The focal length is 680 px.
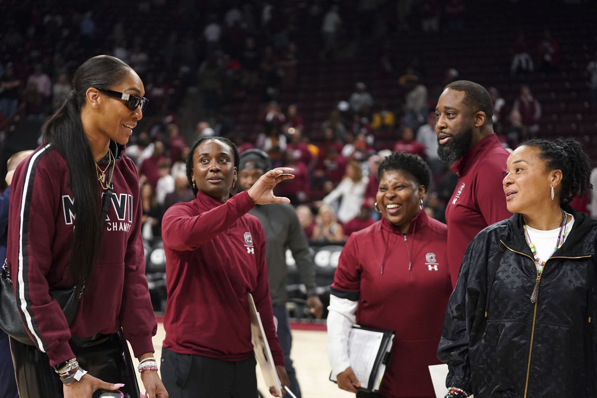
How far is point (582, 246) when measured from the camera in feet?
8.26

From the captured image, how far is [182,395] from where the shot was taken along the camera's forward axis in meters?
3.15

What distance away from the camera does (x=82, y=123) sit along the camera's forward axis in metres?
2.45

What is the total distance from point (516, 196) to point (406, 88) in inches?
512

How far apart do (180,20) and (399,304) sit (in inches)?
674

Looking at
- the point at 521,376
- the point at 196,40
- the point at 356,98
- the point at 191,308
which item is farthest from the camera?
the point at 196,40

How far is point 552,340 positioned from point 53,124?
1949 millimetres

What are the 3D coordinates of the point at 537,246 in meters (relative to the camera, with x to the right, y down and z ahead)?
(0.93, 0.18, 2.63)

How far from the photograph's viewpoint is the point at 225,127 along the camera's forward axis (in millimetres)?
14336

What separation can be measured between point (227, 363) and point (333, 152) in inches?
357

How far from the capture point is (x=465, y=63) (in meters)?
15.8

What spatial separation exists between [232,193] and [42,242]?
1.79 meters

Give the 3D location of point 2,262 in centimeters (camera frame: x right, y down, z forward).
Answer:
(-158, 34, 362)

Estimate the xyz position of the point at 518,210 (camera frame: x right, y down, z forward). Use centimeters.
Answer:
(87, 5, 267)

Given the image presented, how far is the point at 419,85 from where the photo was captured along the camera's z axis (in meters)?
14.0

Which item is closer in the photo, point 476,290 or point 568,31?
point 476,290

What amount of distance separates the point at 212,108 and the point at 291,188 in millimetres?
6531

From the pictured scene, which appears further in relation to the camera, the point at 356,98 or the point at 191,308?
the point at 356,98

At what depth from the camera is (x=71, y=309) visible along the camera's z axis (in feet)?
7.58

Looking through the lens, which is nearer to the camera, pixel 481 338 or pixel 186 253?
pixel 481 338

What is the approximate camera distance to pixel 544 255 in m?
2.59

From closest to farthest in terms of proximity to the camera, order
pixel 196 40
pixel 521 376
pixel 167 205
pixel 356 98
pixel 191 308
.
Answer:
pixel 521 376 < pixel 191 308 < pixel 167 205 < pixel 356 98 < pixel 196 40

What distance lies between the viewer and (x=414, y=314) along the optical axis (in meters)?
3.37
